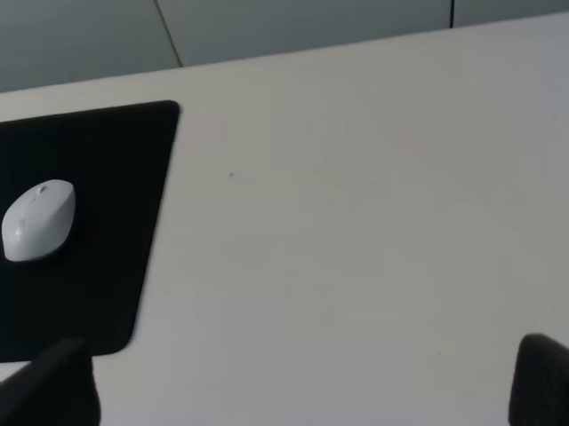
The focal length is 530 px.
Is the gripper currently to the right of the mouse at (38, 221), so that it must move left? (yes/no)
Yes

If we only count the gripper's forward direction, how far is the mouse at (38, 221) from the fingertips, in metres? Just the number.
0.360

